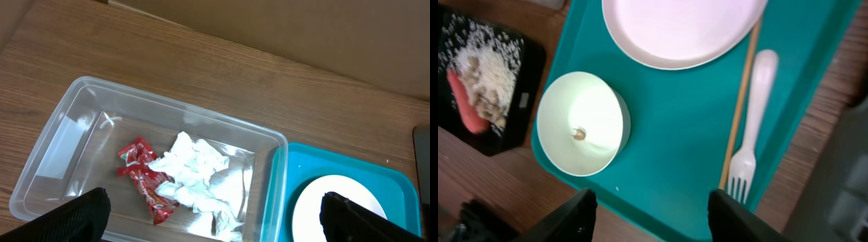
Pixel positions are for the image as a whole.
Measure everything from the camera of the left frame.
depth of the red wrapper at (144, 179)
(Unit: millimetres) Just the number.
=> 334
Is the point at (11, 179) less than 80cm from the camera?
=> yes
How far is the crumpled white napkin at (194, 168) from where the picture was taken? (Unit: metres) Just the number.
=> 0.374
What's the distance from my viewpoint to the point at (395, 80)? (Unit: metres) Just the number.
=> 0.502
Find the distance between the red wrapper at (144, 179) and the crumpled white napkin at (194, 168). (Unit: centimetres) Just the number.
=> 8.4
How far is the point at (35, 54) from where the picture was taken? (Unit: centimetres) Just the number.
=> 41.0
